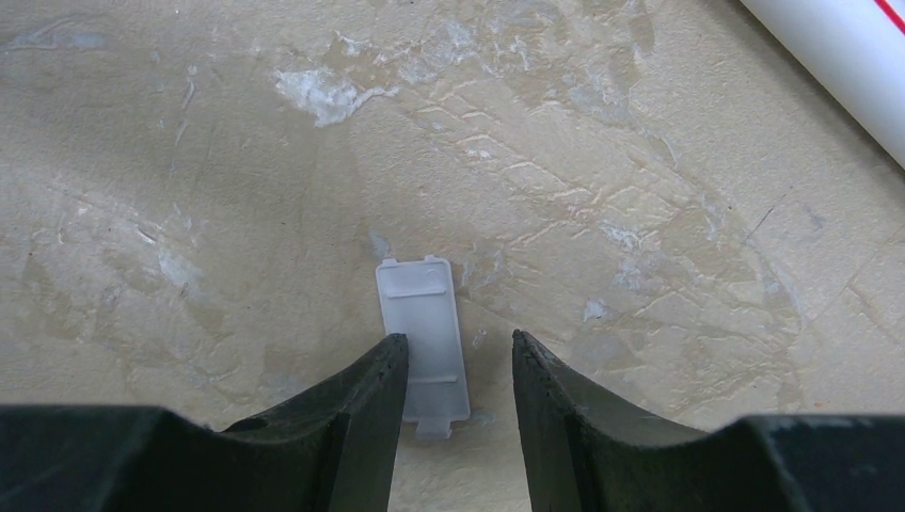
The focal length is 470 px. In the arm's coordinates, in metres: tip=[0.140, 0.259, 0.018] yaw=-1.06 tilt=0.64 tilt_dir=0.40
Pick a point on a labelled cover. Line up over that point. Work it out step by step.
Labelled cover: pixel (416, 290)
Going straight down, the gripper lands at: (453, 337)
Gap right in the picture ≈ -0.011 m
Gap up in the picture ≈ 0.017 m
Picture right, in the arm's axes = (cos(yaw), sin(yaw)) = (cos(-1.06), sin(-1.06)) = (0.489, -0.872)
Picture up, in the arm's axes = (-sin(yaw), cos(yaw)) = (0.872, 0.489)
Move = gap right × picture right + gap up × picture up = -0.011 × (0.489, -0.872) + 0.017 × (0.872, 0.489) = (0.009, 0.018) m
New position = tip + move = (0.140, 0.259) + (0.009, 0.018) = (0.149, 0.277) m
Distance to move = √(0.009² + 0.018²) = 0.02012 m
Lined up before the move (within 0.02 m)? 0.02012 ≥ 0.02, so no
